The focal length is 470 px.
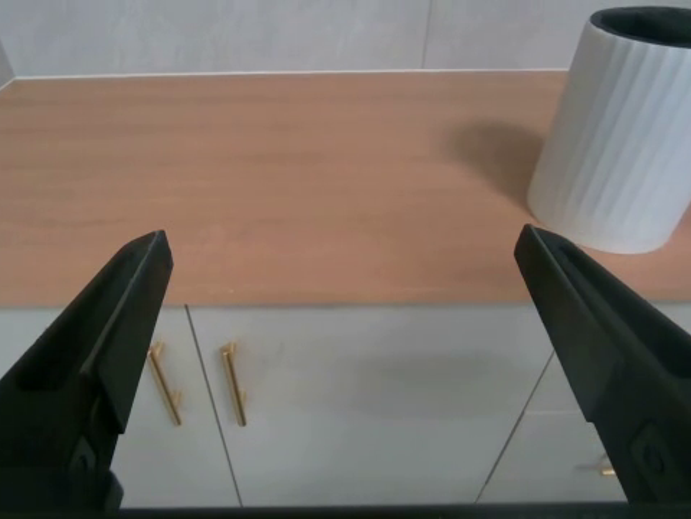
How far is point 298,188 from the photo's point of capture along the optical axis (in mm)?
554

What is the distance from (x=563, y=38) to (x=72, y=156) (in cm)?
83.0

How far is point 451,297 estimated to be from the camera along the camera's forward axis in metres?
0.432

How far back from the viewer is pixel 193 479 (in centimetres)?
73.7

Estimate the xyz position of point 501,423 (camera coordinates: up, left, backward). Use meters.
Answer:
(-0.215, -0.204, -0.632)

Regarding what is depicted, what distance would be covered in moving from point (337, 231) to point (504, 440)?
40.8 cm

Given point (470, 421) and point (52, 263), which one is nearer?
point (52, 263)

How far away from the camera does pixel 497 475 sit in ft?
2.490

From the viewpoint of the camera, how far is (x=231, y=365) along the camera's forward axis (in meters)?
0.475

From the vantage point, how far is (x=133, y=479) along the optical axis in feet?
2.385

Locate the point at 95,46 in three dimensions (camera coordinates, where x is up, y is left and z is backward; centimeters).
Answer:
(38.4, 45.2, -81.2)

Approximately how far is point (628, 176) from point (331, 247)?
27.3 cm

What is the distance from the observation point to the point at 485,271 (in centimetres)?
44.8

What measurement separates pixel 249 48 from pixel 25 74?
428 mm

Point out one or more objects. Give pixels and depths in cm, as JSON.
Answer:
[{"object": "cabinet handles", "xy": [166, 392], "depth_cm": 50.5}]

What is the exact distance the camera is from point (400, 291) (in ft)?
1.402

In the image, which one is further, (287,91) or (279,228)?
(287,91)

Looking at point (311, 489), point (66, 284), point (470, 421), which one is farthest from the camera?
point (311, 489)
